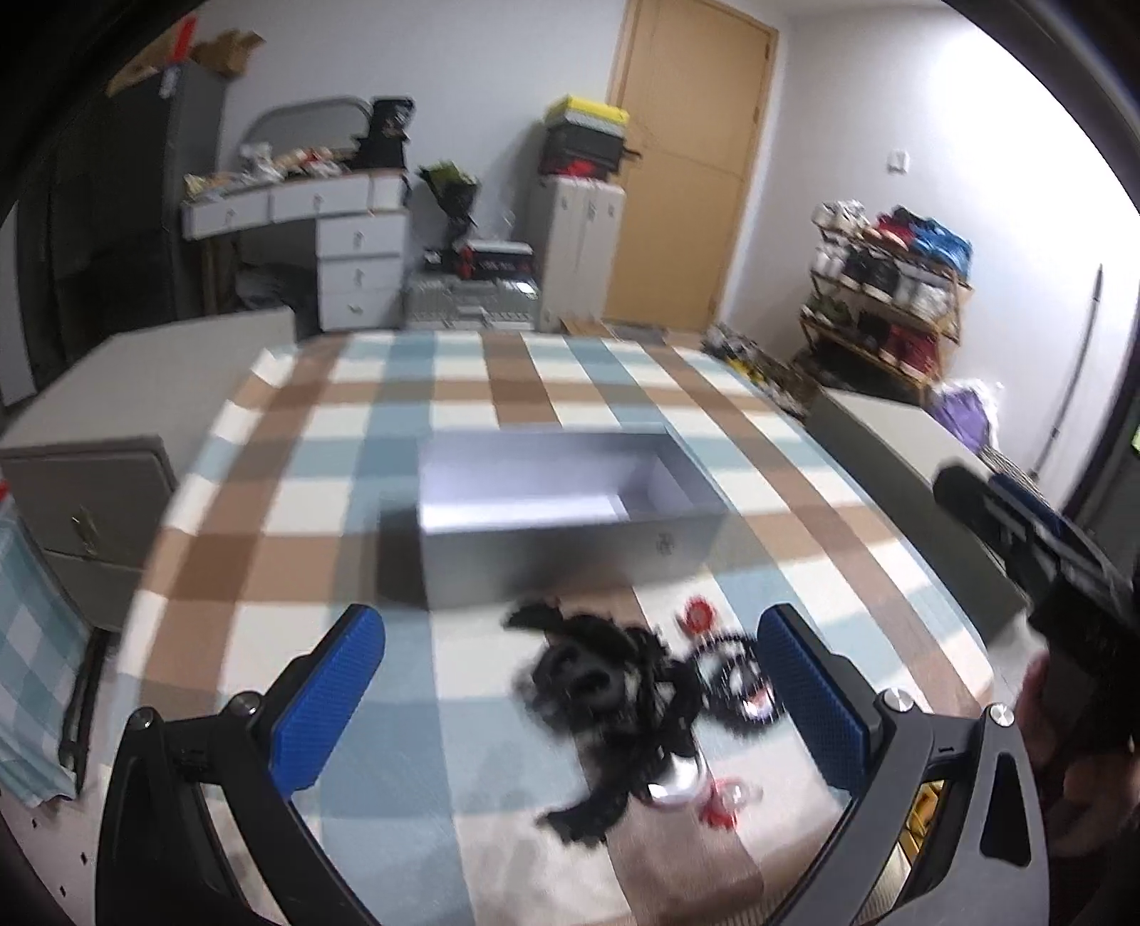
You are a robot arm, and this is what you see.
What's the z-distance of the grey box at pixel (560, 532) from the camera?

Roughly 0.22 m.

wondering how long the grey box at pixel (560, 532) is

Roughly 0.20 m.

